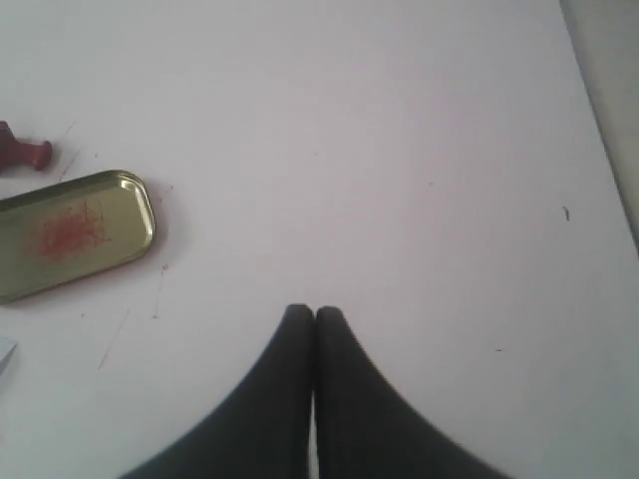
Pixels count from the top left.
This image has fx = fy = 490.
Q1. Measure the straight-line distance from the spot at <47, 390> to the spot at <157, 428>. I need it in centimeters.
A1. ~8.0 centimeters

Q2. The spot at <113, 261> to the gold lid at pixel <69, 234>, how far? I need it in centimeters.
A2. Close to 4.6 centimeters.

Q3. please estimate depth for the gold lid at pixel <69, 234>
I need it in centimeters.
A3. It's 39.3 centimeters away.

